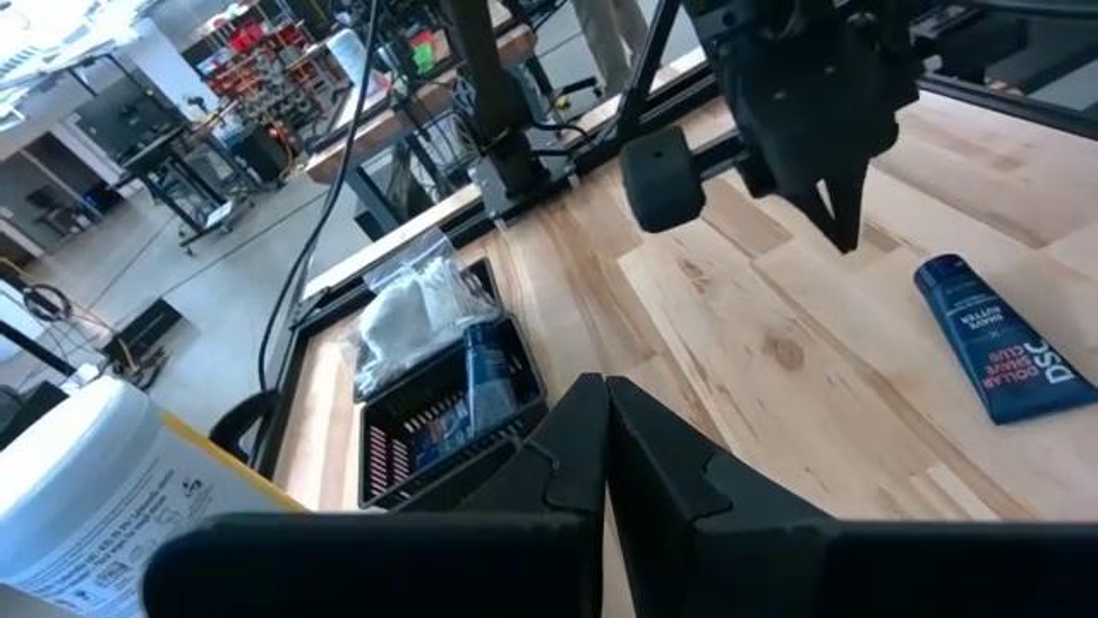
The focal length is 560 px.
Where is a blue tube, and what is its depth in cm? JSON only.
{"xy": [1026, 380], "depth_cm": 27.7}
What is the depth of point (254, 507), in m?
0.341
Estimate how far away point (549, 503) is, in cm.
6.0
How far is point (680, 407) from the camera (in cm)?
38.2
